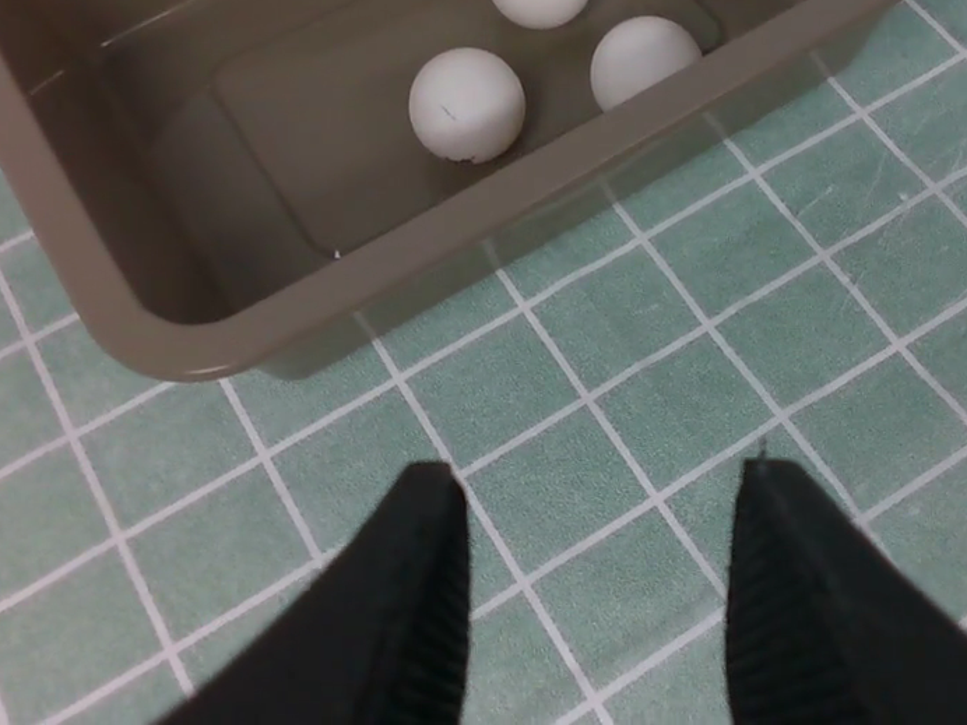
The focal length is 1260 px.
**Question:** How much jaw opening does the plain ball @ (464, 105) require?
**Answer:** Close to 1.6 in.

